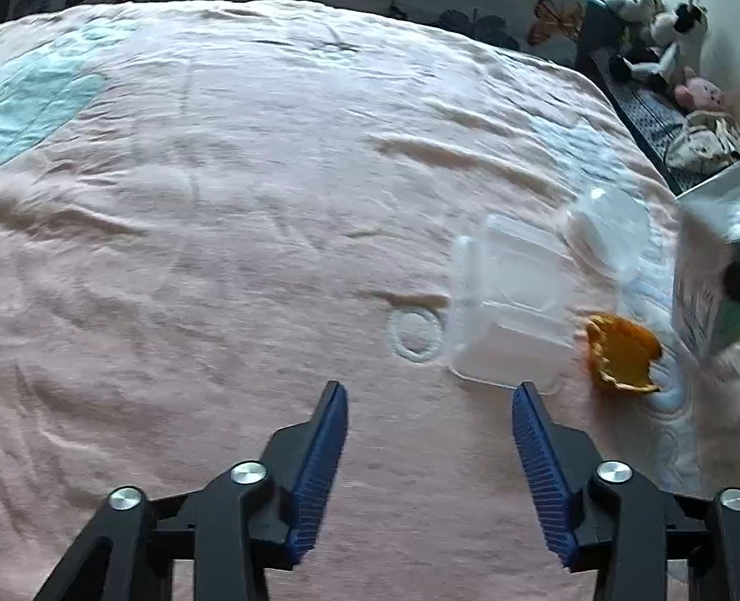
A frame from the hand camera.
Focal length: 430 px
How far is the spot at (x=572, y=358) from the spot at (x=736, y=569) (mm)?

166mm

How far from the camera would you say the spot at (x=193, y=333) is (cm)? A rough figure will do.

17cm

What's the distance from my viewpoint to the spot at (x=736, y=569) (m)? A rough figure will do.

0.04m

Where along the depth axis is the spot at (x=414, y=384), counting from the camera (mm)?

174mm

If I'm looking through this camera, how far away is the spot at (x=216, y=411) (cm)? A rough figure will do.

15cm

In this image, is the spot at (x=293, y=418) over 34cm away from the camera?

no

